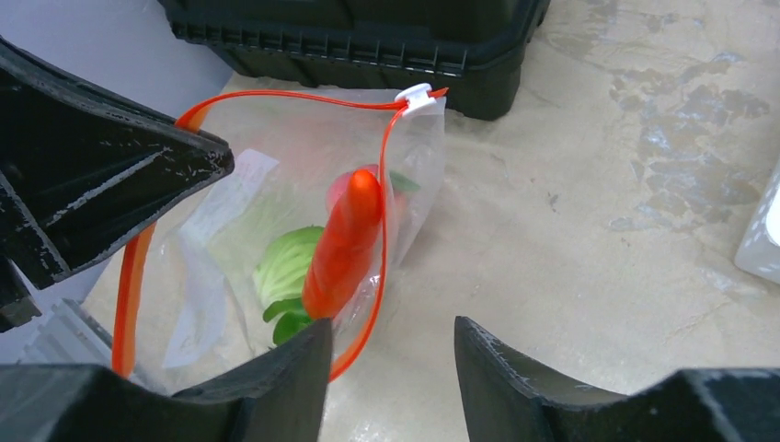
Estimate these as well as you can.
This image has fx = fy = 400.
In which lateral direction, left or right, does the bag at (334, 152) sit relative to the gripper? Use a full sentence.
To reach the bag at (334, 152), the hand has to go left.
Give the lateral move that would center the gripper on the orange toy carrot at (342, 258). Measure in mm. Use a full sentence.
The arm's lateral step to align the jaws with the orange toy carrot at (342, 258) is 25 mm to the left.
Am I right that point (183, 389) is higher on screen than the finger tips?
No.
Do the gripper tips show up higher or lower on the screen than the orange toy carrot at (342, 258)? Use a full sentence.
The gripper tips are lower in the camera image.
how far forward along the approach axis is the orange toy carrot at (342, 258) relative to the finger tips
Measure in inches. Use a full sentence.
The approach-axis offset between the TCP and the orange toy carrot at (342, 258) is 2.2 in.
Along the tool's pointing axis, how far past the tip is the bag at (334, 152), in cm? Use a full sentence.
The gripper's remaining advance to be level with the bag at (334, 152) is 32.5 cm.
